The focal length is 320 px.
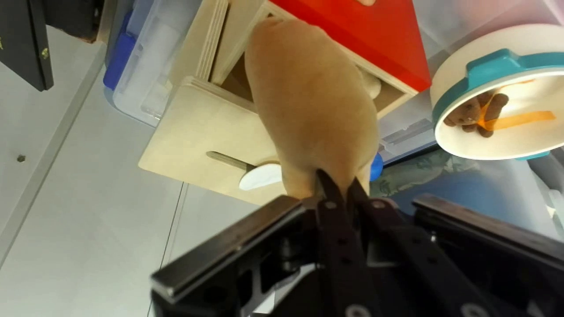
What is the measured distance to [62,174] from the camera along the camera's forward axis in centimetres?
102.3

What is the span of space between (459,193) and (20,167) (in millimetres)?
1153

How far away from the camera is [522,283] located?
95mm

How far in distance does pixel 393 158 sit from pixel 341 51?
1.124ft

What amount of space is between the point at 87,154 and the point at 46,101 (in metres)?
0.214

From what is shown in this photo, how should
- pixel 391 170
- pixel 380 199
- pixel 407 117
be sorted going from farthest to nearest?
pixel 391 170, pixel 407 117, pixel 380 199

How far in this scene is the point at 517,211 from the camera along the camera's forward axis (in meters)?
0.412

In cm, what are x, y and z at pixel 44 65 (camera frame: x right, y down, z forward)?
(-34.4, -13.5, 47.0)

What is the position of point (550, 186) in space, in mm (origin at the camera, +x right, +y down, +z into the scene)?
(489, 51, 588)

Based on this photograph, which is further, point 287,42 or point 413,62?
point 413,62

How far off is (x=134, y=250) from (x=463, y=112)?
42.59 inches

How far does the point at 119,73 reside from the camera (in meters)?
0.377

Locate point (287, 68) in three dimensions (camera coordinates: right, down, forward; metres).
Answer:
(0.003, -0.045, 0.162)

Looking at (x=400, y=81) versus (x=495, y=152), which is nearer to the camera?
(x=400, y=81)

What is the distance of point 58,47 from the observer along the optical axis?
113.7 cm

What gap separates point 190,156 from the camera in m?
0.277

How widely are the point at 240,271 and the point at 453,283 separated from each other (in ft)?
0.184

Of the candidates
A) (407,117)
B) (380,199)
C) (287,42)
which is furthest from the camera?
(407,117)

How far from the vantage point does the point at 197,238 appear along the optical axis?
124.8cm

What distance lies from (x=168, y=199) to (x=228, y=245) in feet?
3.954

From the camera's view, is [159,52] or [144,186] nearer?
[159,52]

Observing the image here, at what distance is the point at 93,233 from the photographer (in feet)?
3.353

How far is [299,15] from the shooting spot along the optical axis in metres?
0.164
